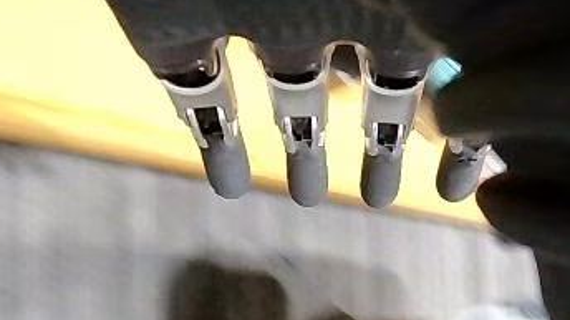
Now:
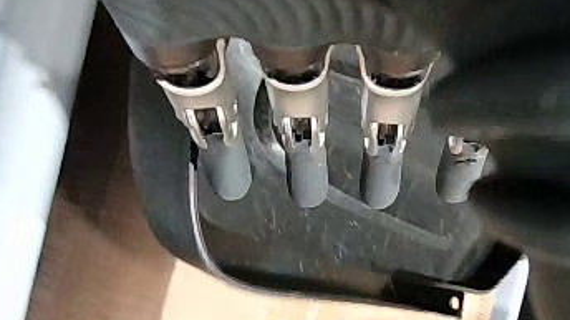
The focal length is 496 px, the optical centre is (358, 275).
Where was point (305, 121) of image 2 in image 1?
on the gripper
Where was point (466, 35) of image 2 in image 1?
on the gripper
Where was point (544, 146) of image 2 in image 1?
on the gripper
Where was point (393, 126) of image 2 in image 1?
on the gripper
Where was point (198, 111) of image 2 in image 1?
on the gripper
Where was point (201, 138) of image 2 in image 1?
on the gripper
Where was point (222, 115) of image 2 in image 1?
on the gripper
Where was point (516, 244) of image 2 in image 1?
on the gripper
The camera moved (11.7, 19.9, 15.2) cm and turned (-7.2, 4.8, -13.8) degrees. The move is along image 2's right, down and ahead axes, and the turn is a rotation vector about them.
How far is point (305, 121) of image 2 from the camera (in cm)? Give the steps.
Same point in image 1: it moves with the camera, so can't triangulate
Depth ≈ 14.3 cm
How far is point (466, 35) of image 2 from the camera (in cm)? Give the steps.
Same point in image 1: it moves with the camera, so can't triangulate
Depth ≈ 5.8 cm
